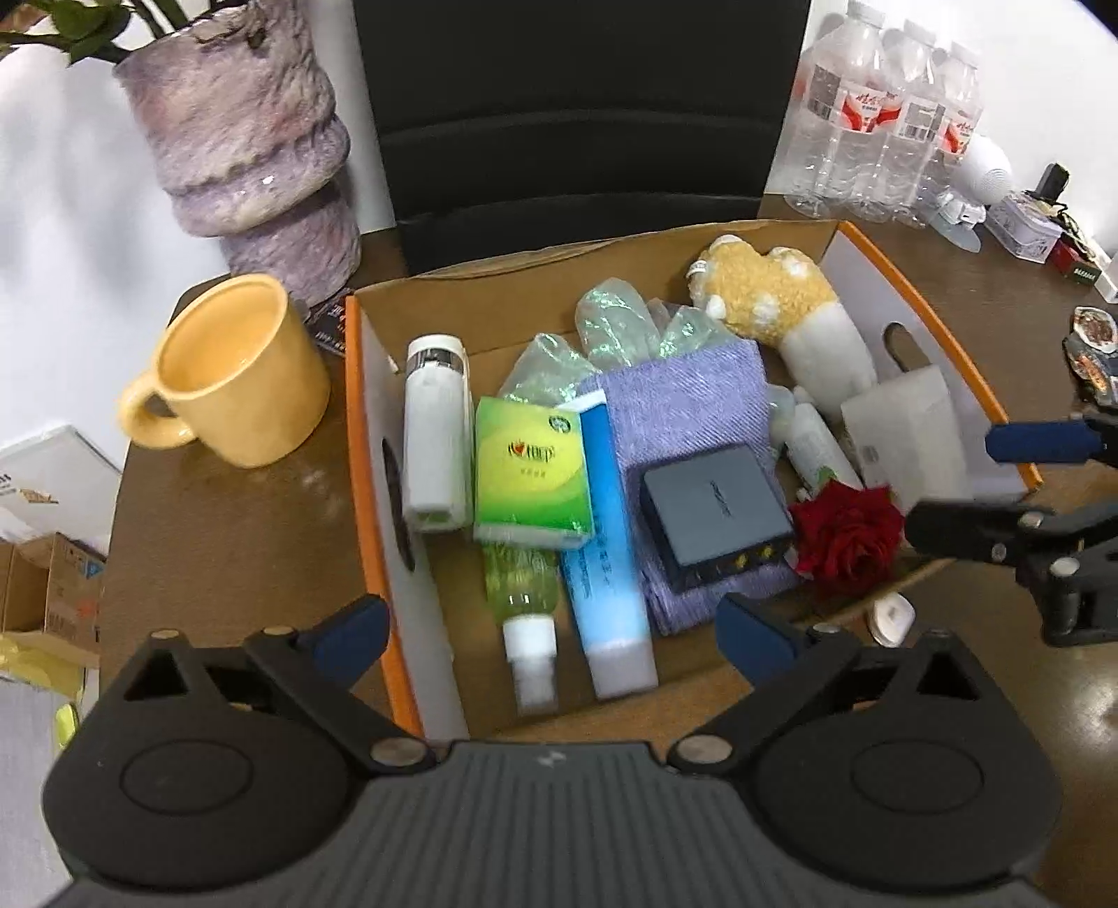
If you swept your gaze across the photo from one side edge to the other, which edge, left or right, should you start from to reach the yellow mug as early as possible?
[A] right
[B] left
[B] left
If the green tissue pack got shoved toward the yellow mug, would it move to the right from the camera's view?
[A] no
[B] yes
[A] no
Tearing strips off a print of this image starting at its bottom, which of the yellow mug or the small white cap at column 622, row 670 is torn away first?
[A] the yellow mug
[B] the small white cap
[B] the small white cap
Should a claim that the green tissue pack takes up less space than the small white cap at column 622, row 670 be corrected?
[A] no
[B] yes
[B] yes
Trimming the picture strip by strip from its top, does the small white cap at column 622, row 670 survive longer than the green tissue pack?
[A] no
[B] yes
[B] yes
